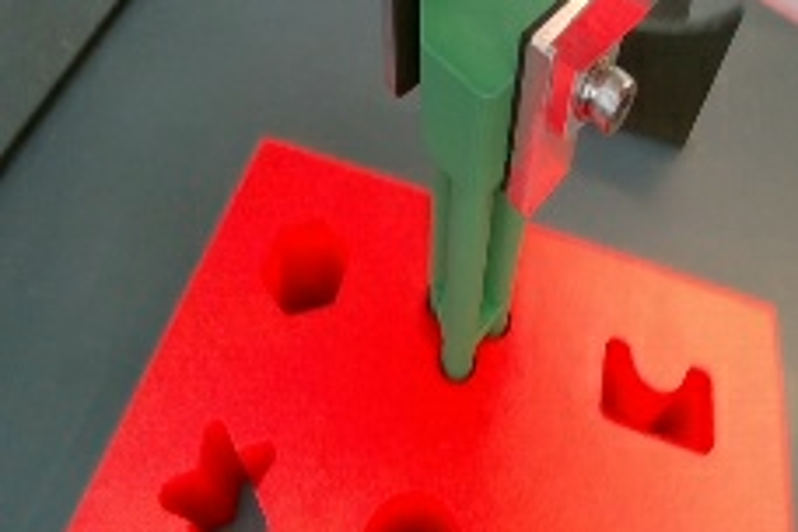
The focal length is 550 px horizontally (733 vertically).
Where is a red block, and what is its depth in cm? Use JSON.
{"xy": [572, 491], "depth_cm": 18.6}
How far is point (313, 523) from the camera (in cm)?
17.6
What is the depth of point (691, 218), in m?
0.304
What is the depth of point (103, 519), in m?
0.173
